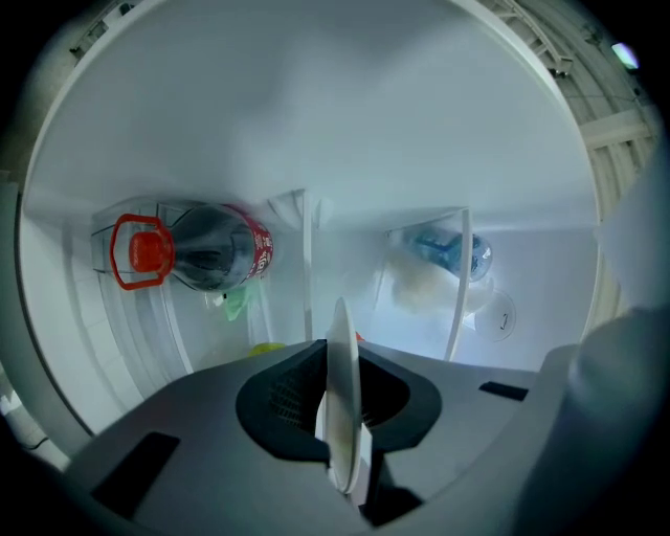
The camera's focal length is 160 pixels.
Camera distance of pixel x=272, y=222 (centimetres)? Its depth is about 28.4 cm.
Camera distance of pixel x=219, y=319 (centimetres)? Its depth is about 38.5 cm.
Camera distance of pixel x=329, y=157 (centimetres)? Its depth is about 9.1 cm.
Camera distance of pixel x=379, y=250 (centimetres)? Its depth is about 44.3 cm.
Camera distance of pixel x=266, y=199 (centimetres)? Its depth is about 16.5 cm.
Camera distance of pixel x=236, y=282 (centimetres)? Its depth is about 16.9 cm.
